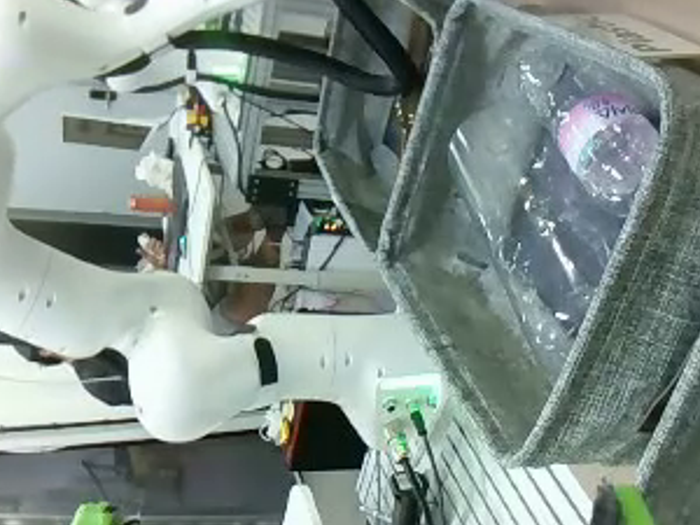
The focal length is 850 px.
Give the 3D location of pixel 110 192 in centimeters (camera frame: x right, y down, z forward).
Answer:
(-149.6, -44.4, 514.2)

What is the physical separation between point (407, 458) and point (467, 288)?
479 millimetres

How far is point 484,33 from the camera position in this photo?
0.605 meters

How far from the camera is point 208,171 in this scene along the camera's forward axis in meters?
2.723

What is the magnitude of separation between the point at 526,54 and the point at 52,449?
3589 millimetres

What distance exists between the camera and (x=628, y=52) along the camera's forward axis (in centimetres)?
40.5

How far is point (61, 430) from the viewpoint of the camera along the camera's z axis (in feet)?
12.287

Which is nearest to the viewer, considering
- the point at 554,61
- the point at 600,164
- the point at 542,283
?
the point at 600,164

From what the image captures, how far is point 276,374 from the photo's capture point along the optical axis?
102.8 cm

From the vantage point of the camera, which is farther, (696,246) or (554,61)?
(554,61)

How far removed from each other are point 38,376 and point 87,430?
0.354 metres

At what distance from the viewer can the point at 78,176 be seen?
503.0cm

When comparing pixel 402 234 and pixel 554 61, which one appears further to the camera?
pixel 402 234

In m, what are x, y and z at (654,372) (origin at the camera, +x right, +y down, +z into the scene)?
(0.154, 0.055, 0.405)

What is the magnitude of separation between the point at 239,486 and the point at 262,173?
2.186 m

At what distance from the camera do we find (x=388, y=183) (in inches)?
35.57

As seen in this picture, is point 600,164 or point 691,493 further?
point 600,164

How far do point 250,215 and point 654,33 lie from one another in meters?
2.507

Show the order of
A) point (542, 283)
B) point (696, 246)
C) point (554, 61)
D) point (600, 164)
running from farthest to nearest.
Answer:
point (542, 283)
point (554, 61)
point (600, 164)
point (696, 246)

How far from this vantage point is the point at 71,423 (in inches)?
148.84

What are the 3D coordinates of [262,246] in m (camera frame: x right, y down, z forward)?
(-0.312, -0.059, 3.002)

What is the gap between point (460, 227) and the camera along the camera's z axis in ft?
2.206

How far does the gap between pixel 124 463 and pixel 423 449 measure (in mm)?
3321
